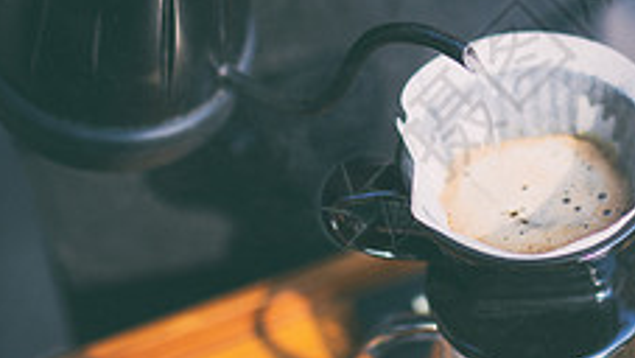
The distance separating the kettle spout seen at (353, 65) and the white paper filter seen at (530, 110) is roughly 91 millimeters.
